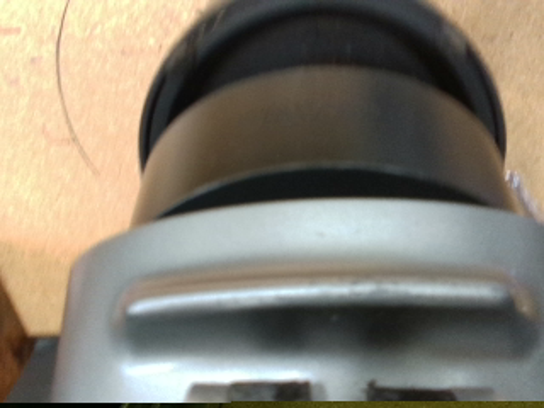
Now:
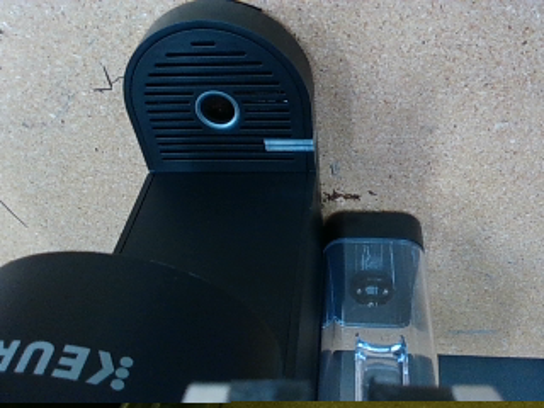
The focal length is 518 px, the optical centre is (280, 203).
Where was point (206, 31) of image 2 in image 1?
out of view
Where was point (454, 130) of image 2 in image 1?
[510, 42]
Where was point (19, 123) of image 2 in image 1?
[117, 55]
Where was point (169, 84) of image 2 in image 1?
out of view
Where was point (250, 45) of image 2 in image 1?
out of view
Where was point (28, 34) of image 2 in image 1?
out of view
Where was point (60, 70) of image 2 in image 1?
out of view
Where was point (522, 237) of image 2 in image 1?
out of view
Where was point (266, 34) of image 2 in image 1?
out of view
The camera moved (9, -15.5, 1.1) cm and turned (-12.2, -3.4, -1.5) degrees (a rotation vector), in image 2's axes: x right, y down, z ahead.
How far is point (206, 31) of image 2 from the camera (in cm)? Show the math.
In image 1: out of view, so can't triangulate
Depth by eye ≈ 29.0 cm
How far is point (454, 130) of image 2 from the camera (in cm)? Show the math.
In image 1: (510, 42)
Lens distortion: small
Without the rotation = (510, 42) rotated by (12.2, 3.4, 1.5) degrees = (579, -90)
Disparity in y = -90 - 130 = -220 px
Pixels from centre = -90 - 203 = -293 px
Depth = (focal length × move down - pixels from centre × move ahead) / disparity = (518 × (-15.5) - (-293) × 1.1) / (-220) = (-8029 - (-322.3)) / (-220) = -7706.7 / (-220) = 35.0 cm
